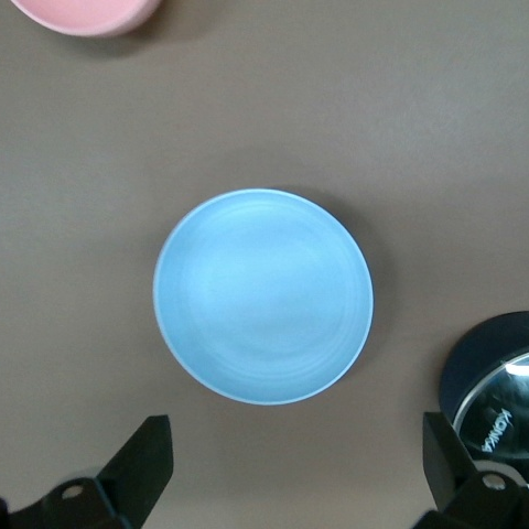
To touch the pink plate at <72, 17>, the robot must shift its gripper 192 millimetres left, 239 millimetres up and 209 millimetres forward.
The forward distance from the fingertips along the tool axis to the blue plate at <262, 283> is 243 millimetres.
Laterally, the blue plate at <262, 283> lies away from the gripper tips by 46 millimetres left.
